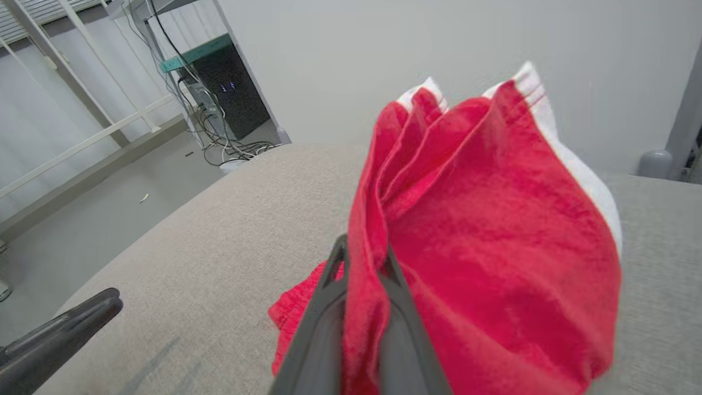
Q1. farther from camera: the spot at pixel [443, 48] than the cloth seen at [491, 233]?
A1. yes

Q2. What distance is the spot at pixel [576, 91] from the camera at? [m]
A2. 0.458 m

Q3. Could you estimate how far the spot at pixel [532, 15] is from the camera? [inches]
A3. 17.2 in

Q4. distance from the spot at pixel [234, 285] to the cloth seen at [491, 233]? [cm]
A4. 23.9 cm

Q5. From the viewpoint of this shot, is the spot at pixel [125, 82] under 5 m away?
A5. yes

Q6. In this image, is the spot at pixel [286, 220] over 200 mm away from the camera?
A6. yes

